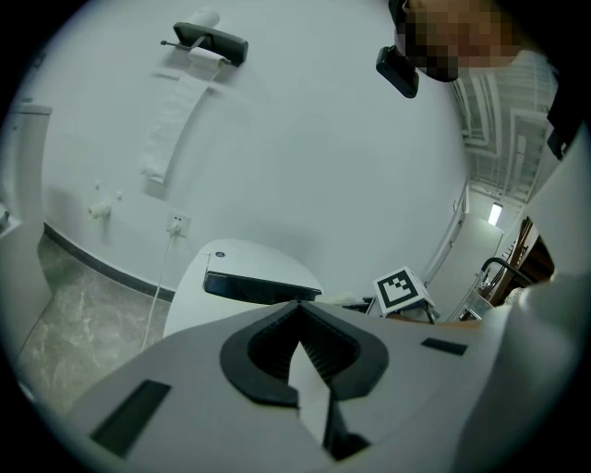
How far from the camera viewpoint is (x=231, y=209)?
46.2cm

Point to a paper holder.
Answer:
(211, 38)

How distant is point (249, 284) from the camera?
262 millimetres

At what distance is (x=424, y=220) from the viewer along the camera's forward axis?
944 millimetres

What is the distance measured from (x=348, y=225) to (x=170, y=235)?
2.536ft

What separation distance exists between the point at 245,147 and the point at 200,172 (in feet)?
0.545

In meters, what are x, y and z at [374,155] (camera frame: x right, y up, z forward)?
(0.367, 0.378, 0.553)

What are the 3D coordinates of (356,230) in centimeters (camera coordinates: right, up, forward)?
(31.9, 2.9, 70.1)

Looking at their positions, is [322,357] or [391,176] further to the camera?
[391,176]

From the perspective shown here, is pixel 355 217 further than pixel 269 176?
Yes

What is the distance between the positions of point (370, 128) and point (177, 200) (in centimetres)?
83.1

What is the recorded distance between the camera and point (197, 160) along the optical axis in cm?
36.0

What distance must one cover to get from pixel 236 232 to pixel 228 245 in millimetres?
171

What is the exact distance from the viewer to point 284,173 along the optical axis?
1.544 ft

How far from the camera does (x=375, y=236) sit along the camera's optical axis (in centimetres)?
77.3

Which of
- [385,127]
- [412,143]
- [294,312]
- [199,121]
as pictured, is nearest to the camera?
[294,312]

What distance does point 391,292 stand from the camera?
178 mm

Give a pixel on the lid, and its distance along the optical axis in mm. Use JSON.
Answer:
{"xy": [241, 272], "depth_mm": 270}

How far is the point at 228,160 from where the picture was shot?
394mm
